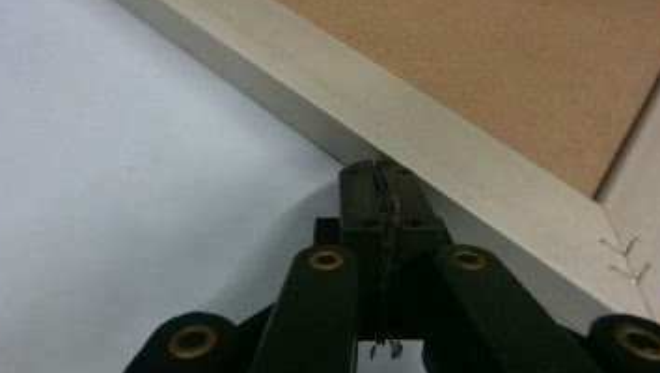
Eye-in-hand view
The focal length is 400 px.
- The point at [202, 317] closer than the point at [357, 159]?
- Yes
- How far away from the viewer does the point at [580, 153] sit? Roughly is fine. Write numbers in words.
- Six inches
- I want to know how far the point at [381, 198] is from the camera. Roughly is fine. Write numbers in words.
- Three inches
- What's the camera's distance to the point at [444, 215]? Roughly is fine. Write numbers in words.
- Four inches
